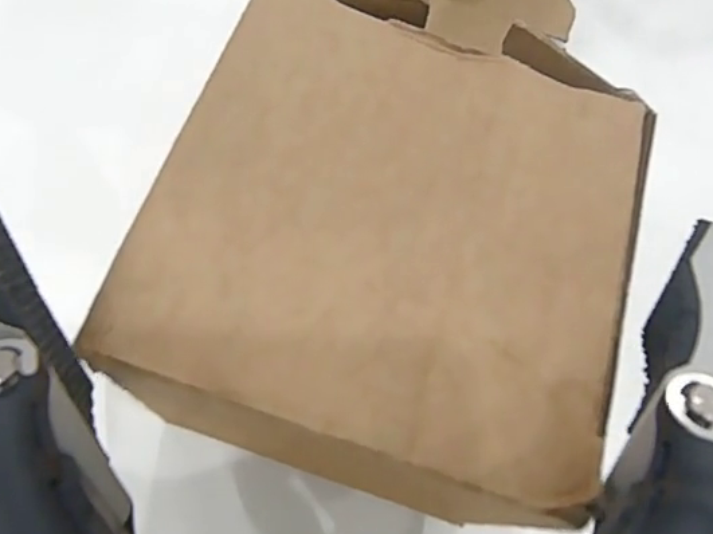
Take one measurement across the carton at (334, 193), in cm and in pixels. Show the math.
Physical size: about 7.7 cm
Edges: (177, 137), (626, 297)
Apparent size = sqrt((626 - 177)^2 + (297 - 137)^2) = 477 px
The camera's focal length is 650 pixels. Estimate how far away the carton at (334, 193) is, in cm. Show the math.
Depth = focal length * physical size / apparent size = 650 * 7.7 / 477 = 10.5 cm
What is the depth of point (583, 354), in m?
0.098
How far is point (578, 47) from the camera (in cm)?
23.3
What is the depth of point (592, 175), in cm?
11.1
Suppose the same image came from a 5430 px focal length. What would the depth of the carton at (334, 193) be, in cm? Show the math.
Depth = focal length * physical size / apparent size = 5430 * 7.7 / 477 = 87.7 cm
